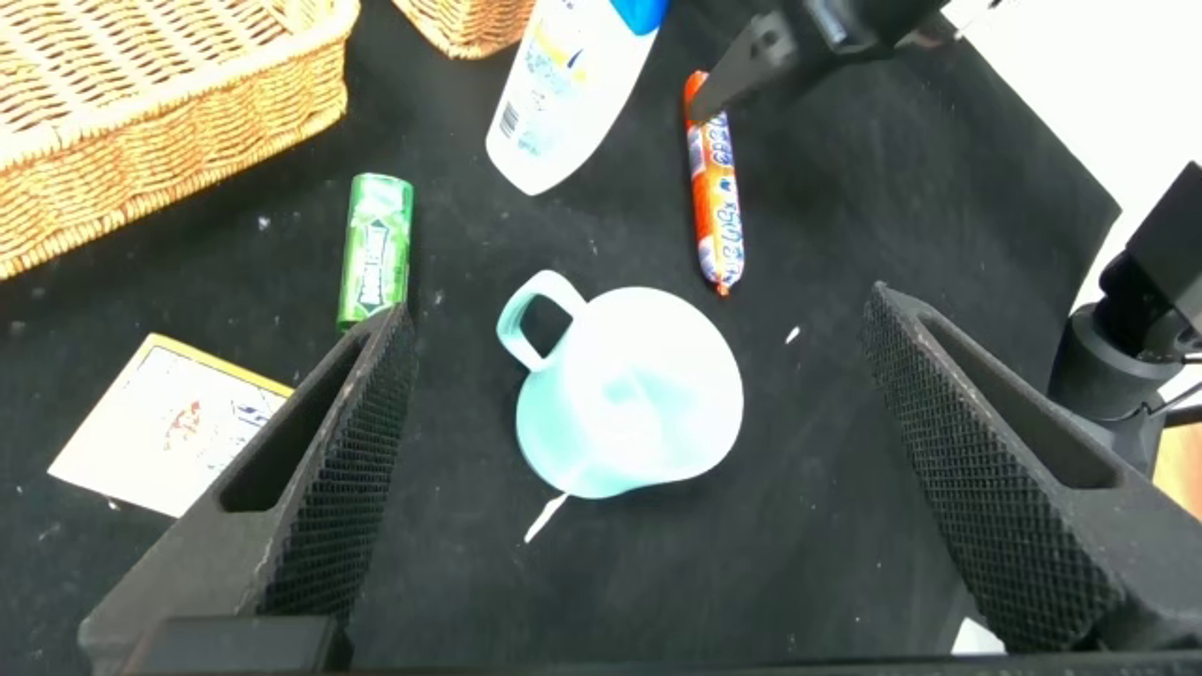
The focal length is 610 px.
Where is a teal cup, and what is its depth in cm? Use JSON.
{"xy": [631, 391], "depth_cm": 23.3}
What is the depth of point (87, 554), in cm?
22.5
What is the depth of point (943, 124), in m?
0.567
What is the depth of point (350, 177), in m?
0.321
